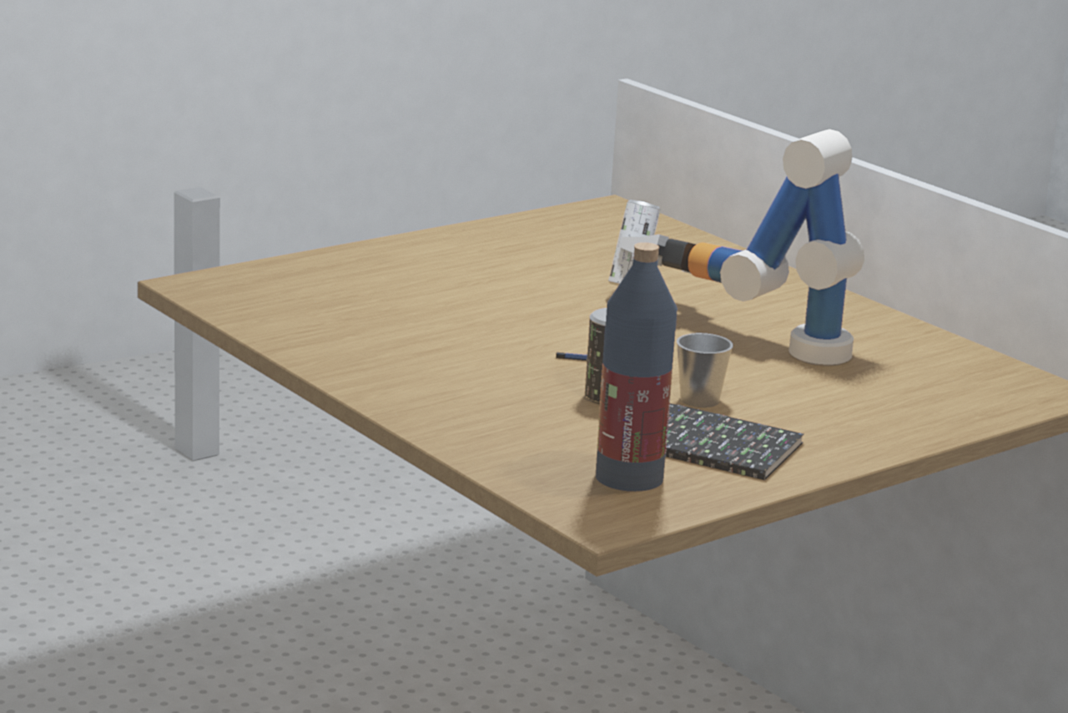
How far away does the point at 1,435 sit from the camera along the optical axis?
4850 millimetres

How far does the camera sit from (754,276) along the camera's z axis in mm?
3313

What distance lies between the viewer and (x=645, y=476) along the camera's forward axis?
2.872 meters

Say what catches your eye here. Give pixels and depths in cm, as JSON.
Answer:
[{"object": "bottle", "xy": [637, 377], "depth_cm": 282.0}]

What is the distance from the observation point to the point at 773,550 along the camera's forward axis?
391.0 centimetres

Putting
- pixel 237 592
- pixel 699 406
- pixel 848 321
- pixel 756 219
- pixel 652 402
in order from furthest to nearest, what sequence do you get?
pixel 237 592
pixel 756 219
pixel 848 321
pixel 699 406
pixel 652 402

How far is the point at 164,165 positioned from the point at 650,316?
2625 millimetres

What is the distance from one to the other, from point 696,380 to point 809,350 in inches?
10.36

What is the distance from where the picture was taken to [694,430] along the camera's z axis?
3.039 metres

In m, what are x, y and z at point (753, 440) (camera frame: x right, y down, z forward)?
(0.291, 0.111, 3.017)

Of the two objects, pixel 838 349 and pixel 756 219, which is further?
pixel 756 219

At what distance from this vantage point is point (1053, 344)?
3.334 meters

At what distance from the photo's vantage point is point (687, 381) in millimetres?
3141

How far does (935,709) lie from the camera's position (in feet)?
12.029

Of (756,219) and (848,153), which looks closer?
(848,153)

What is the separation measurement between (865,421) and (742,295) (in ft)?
1.009

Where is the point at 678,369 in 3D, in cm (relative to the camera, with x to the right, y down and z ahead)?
(20.0, 1.8, 315.5)

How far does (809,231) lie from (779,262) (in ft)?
0.230
